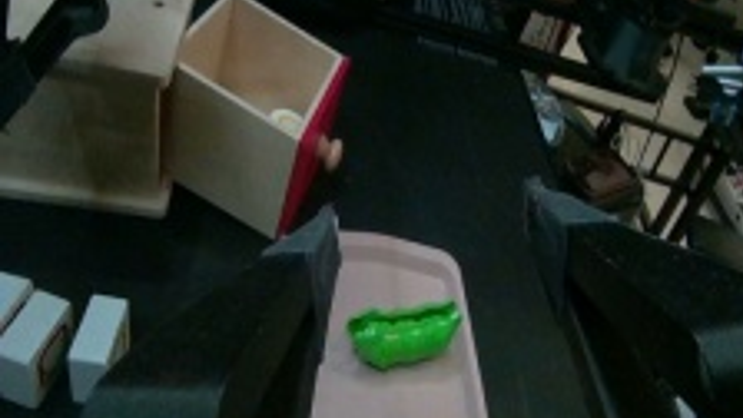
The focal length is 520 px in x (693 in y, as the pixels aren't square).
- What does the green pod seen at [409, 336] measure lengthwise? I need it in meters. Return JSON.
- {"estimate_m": 0.078}
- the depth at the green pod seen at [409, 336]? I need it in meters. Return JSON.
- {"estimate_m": 0.393}
